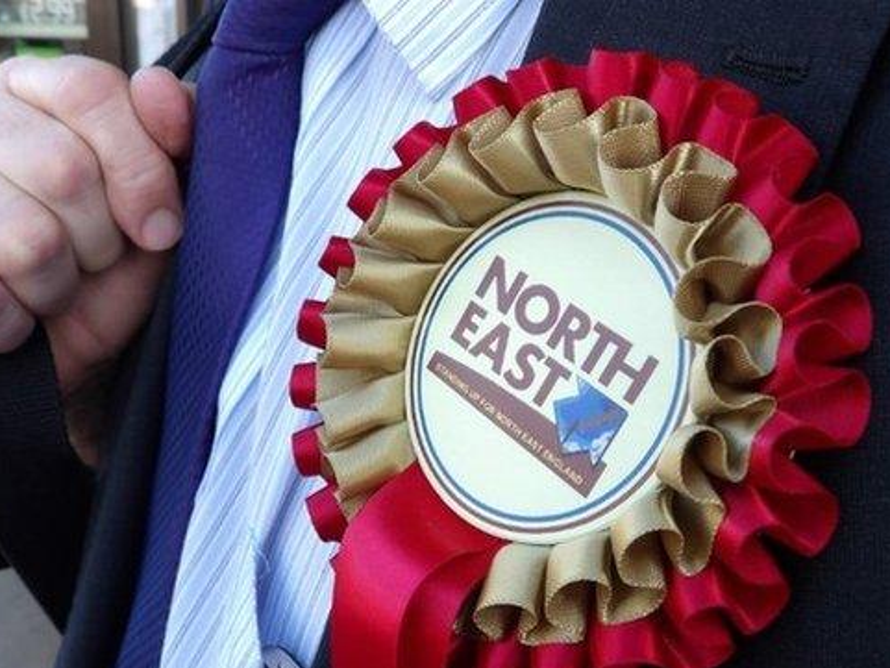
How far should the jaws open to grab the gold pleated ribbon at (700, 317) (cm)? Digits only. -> 8.5
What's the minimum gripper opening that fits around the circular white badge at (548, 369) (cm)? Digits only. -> 5.9
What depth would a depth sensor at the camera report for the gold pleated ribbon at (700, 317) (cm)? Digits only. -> 26.7
